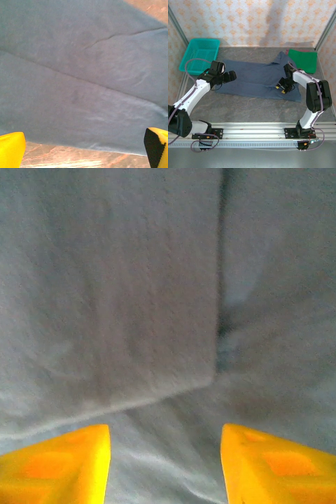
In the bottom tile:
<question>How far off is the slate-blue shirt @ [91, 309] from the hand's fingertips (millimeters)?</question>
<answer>Close to 52 millimeters.</answer>
